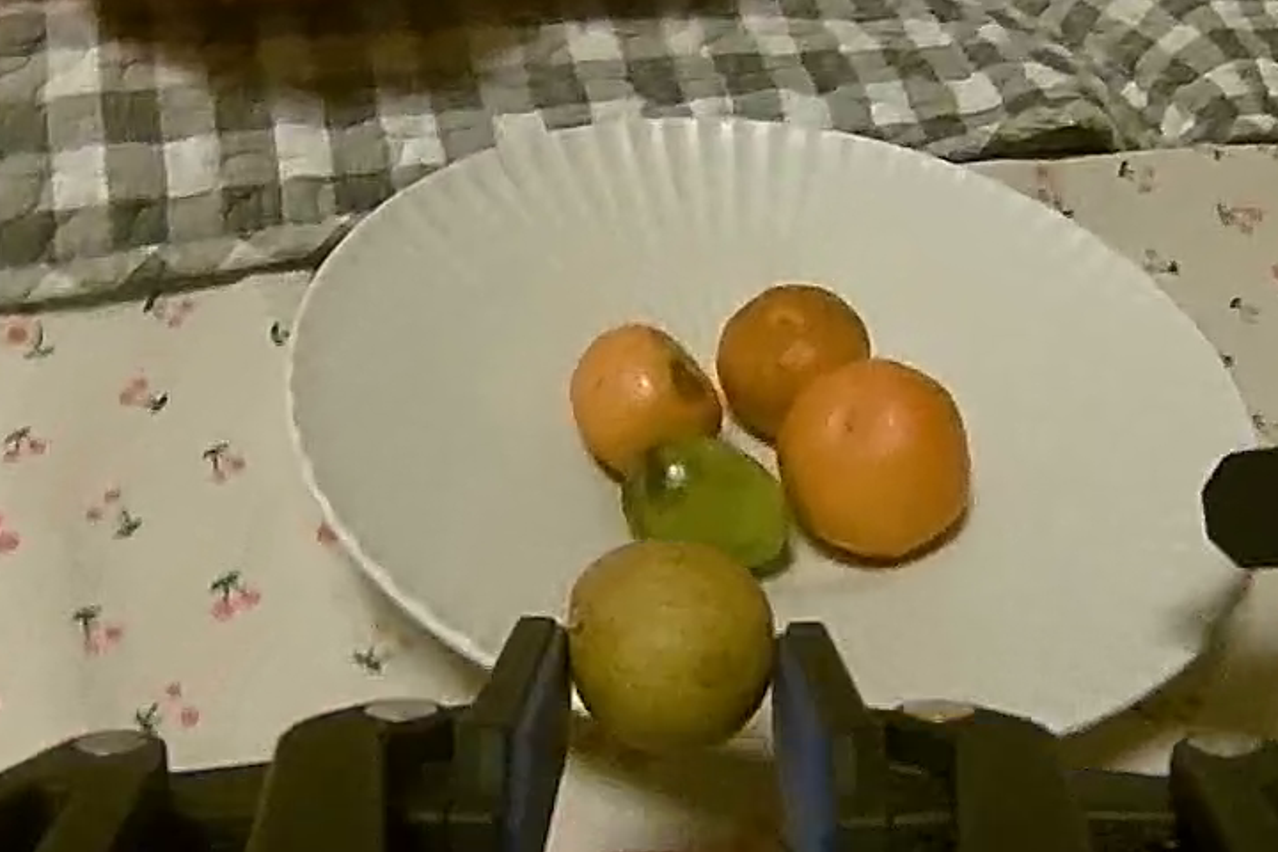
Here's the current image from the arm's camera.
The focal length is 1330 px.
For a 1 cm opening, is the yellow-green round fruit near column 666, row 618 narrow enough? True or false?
False.
